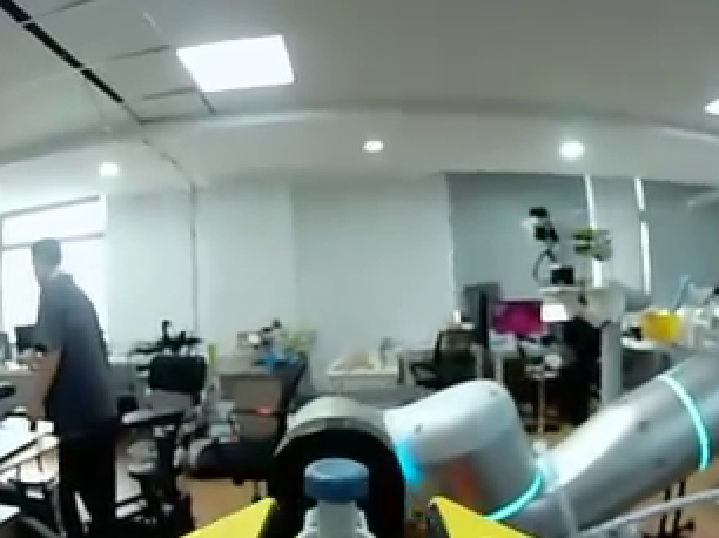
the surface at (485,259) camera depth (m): 5.1
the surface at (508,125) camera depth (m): 3.7
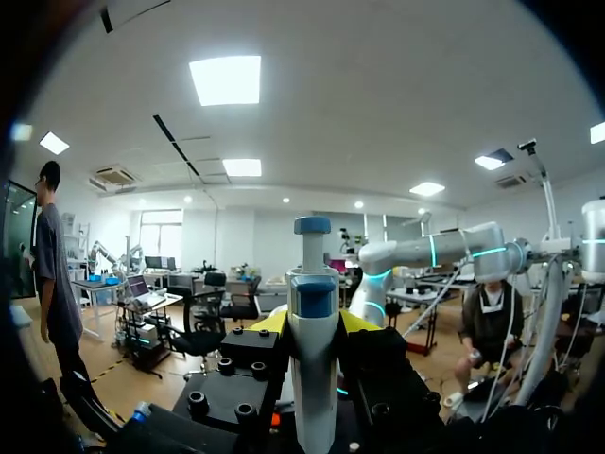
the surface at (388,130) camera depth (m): 2.0
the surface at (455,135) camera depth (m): 1.8
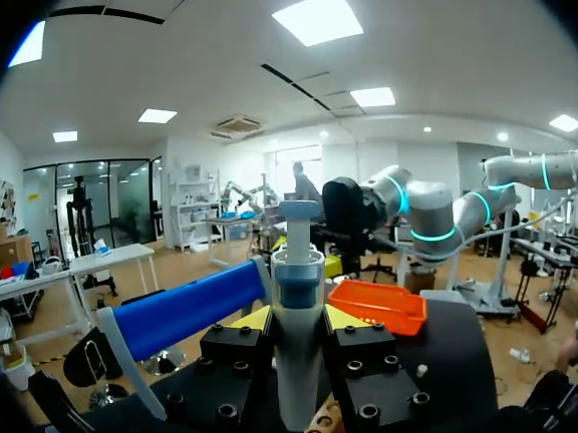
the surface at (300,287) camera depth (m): 0.1
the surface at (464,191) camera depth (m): 3.8
